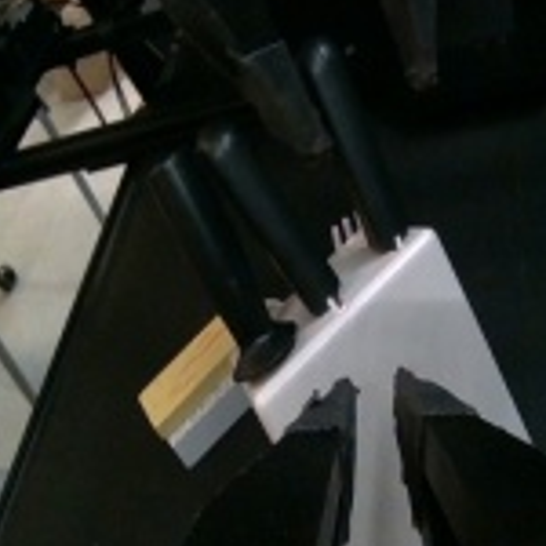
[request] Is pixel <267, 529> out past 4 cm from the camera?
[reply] Yep
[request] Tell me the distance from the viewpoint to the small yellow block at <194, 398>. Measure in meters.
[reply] About 0.320 m.
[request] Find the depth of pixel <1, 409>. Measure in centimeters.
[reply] Pixel <1, 409> sits about 158.6 cm away.
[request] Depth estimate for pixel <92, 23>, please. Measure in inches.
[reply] Depth: 27.7 in.
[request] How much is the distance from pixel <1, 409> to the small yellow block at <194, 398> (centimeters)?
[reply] I get 144.7 cm.
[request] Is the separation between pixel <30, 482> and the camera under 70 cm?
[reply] Yep
